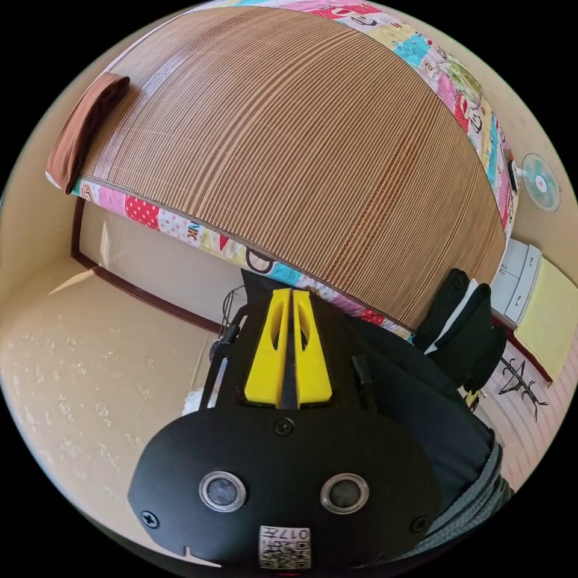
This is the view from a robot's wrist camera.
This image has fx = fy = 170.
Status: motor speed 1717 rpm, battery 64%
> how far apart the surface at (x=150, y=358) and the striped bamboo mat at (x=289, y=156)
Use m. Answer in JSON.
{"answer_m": 0.948}
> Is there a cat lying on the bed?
No, there is no cat.
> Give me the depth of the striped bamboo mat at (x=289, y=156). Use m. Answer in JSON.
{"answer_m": 0.243}
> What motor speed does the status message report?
The reported motor speed is 1717 rpm.
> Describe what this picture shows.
A fisheye view shows a black gripper with yellow fingers in front of a bed covered with a brown striped mat, with dark clothing and a brown cloth lying at its edges.
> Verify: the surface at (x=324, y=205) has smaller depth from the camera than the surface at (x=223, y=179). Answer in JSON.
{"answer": false}
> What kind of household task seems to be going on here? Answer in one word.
Tidying
